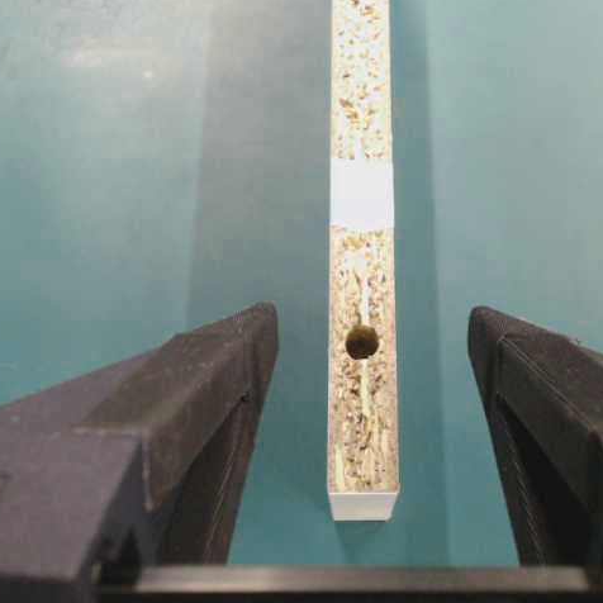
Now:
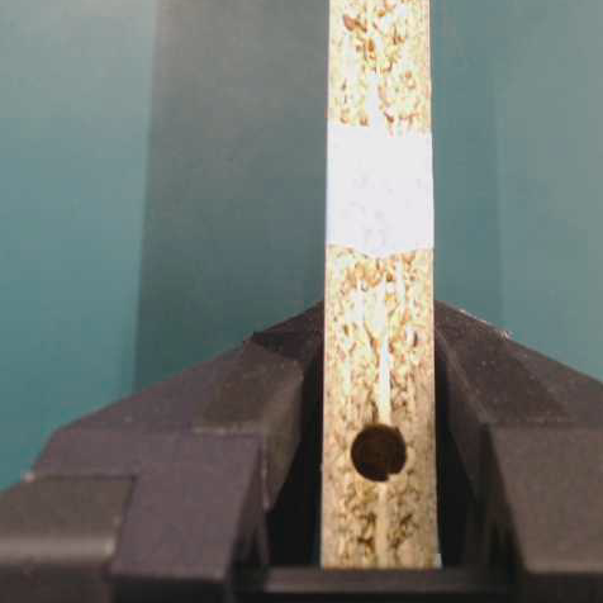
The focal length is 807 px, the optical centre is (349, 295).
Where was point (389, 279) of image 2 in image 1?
[367, 245]
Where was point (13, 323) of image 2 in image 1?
[102, 308]
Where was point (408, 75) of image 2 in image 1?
[378, 131]
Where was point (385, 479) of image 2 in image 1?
[366, 357]
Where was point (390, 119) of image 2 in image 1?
[368, 156]
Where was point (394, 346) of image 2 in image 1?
[371, 282]
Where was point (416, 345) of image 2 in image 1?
[384, 281]
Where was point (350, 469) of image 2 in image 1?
[345, 351]
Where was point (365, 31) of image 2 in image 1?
[352, 107]
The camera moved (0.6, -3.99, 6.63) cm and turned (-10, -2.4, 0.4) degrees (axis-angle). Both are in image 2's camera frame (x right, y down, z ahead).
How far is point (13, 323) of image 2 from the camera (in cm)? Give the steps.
Same point in image 1: (102, 308)
Lens distortion: small
Without the rotation = (102, 308) rotated by (10, 2.4, -0.4) degrees = (135, 168)
Disparity in y = 168 − 323 = -155 px
Pixels from centre = 168 − 295 = -127 px
Depth = (focal length × move down − pixels from centre × move ahead) ÷ disparity = (807 × (-3.99) − (-127) × 6.63) ÷ (-155) = (-3219.93 − (-842.01)) ÷ (-155) = -2377.92 ÷ (-155) = 15.3 cm
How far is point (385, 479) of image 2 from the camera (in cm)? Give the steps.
Same point in image 1: (366, 357)
Lens distortion: small
Without the rotation = (366, 357) rotated by (10, 2.4, -0.4) degrees = (400, 216)
Disparity in y = 216 − 479 = -263 px
Pixels from centre = 216 − 295 = -79 px
Depth = (focal length × move down − pixels from centre × move ahead) ÷ disparity = (807 × (-3.99) − (-79) × 6.63) ÷ (-263) = (-3219.93 − (-523.77)) ÷ (-263) = -2696.16 ÷ (-263) = 10.3 cm
